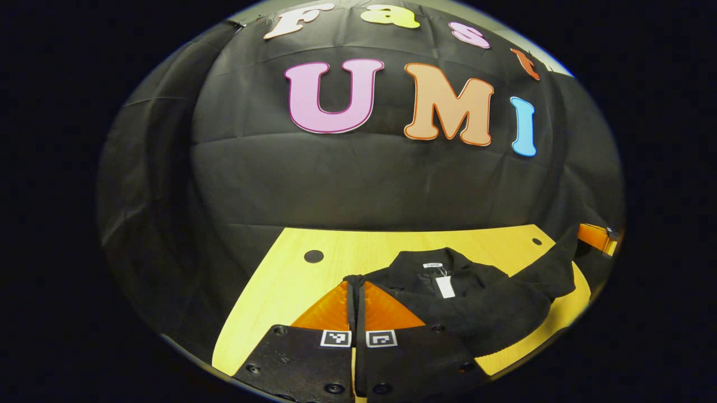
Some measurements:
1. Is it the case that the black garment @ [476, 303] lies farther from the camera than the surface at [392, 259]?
no
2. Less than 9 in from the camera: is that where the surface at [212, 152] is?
no
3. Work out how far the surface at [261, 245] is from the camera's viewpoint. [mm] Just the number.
607
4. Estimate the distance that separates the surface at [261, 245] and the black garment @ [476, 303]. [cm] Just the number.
71
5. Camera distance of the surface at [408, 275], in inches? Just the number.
14
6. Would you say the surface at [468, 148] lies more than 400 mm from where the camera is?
yes
